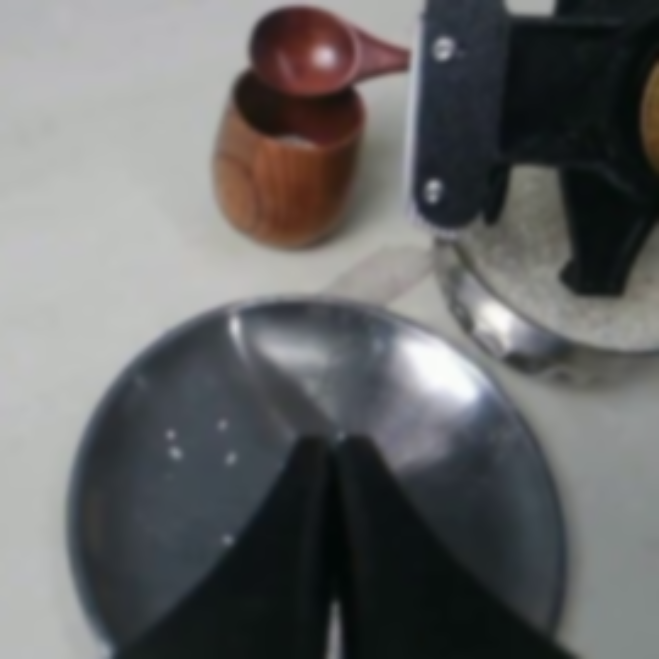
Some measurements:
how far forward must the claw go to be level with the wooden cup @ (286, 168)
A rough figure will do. Something like 10 inches.
